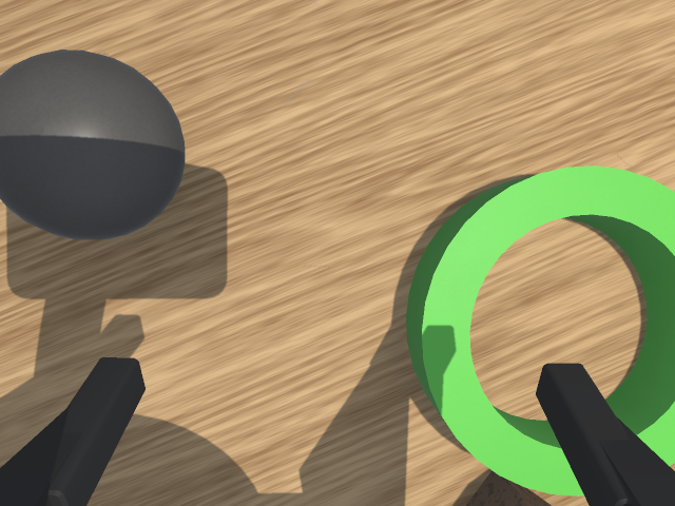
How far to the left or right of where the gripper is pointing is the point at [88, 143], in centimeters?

6.1cm left

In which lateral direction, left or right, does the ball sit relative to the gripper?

left

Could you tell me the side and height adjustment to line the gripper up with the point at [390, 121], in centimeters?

1.7cm right, 3.2cm up

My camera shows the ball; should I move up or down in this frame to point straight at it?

up

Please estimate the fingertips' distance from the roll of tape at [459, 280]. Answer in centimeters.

roughly 6.4cm

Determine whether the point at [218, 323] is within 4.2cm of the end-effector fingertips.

no

